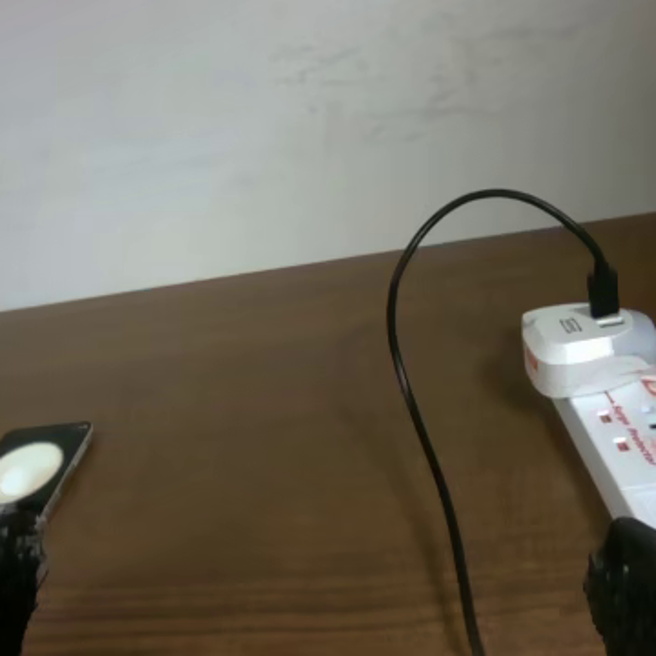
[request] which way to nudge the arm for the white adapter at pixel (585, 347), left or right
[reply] It's right for the white adapter at pixel (585, 347).
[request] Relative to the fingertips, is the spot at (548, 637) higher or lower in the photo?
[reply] The spot at (548, 637) is lower in the photo.
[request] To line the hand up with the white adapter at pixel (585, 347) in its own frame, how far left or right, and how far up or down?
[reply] You'd move 14.4cm right and 7.4cm down.
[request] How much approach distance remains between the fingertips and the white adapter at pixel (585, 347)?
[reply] The white adapter at pixel (585, 347): 21.9cm.
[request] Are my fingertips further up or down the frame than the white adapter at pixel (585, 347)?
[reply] The fingertips are further down in the frame.
